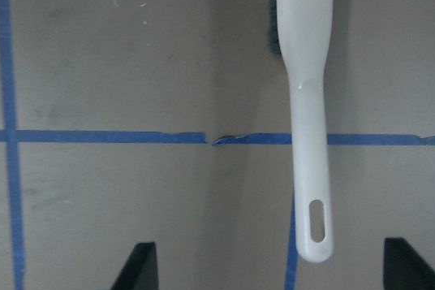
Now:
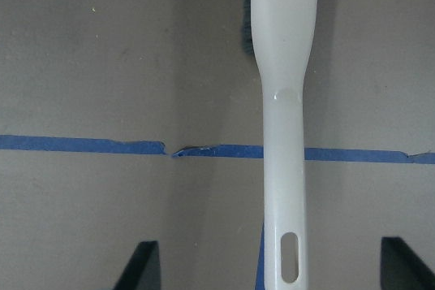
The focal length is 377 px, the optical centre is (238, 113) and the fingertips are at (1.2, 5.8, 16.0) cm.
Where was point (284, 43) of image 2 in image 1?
[306, 41]
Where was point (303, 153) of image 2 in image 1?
[326, 137]
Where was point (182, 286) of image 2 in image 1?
[223, 259]
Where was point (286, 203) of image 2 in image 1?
[313, 176]
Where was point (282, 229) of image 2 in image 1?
[309, 197]
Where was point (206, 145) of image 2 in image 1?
[241, 134]
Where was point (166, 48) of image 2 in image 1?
[205, 52]
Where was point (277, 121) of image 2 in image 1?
[303, 107]
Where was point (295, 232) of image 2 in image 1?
[321, 200]
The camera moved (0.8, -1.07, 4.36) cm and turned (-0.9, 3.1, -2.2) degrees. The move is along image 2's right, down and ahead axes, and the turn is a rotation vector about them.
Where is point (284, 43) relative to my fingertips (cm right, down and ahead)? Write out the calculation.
Same point in image 1: (306, 41)
Lens distortion: small
Without the rotation = (306, 41) rotated by (0.9, -3.1, 2.2) degrees = (288, 38)
Shift in y = 38 - 43 = -5 px, too small to triangulate
Depth by eye: about 21.0 cm
Right of the camera = (x - centre x) * depth / focal length = (284 - 238) * 21.0 / 377 = 2.6 cm
Down from the camera = (y - centre y) * depth / focal length = (43 - 113) * 21.0 / 377 = -3.9 cm
Offset = (right, down, depth) - fingertips = (2.6, -3.9, 21.0) - (1.2, 5.8, 16.0) = (1.4, -9.7, 5.0) cm
Is that point where the fingertips would close? no
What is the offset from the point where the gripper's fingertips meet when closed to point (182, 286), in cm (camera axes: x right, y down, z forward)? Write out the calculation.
Same point in image 1: (223, 259)
Lens distortion: small
Without the rotation = (223, 259) rotated by (0.9, -3.1, 2.2) degrees = (197, 252)
Shift in y = 252 - 286 = -34 px
Pixels from centre = 252 - 113 = 139 px
Depth = (focal length * move down - pixels from centre * move ahead) / shift = (377 * (-1.07) - 139 * 4.36) / (-34) = (-403.39 - 606.04) / (-34) = -1009.43 / (-34) = 29.7 cm
Right of the camera = (x - centre x) * depth / focal length = (182 - 238) * 29.7 / 377 = -4.4 cm
Down from the camera = (y - centre y) * depth / focal length = (286 - 113) * 29.7 / 377 = 13.6 cm
Offset = (right, down, depth) - fingertips = (-4.4, 13.6, 29.7) - (1.2, 5.8, 16.0) = (-5.6, 7.8, 13.7) cm
Is that point where the fingertips would close? no
